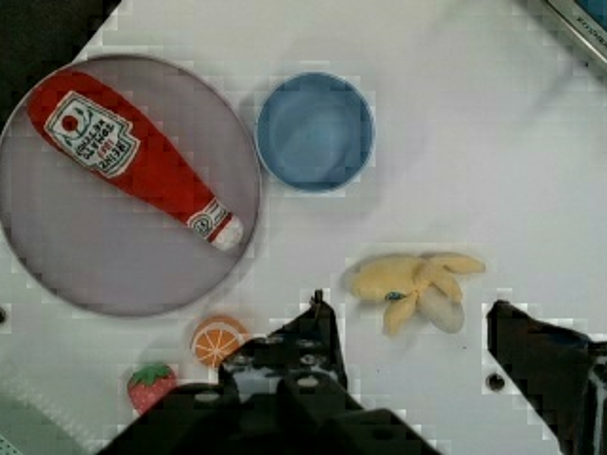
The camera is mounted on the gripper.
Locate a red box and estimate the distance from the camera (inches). I don't see the red box anywhere in the frame.
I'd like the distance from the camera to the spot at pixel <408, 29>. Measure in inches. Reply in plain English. The distance between the lens and the spot at pixel <408, 29> is 23 inches.
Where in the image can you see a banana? <418, 283>
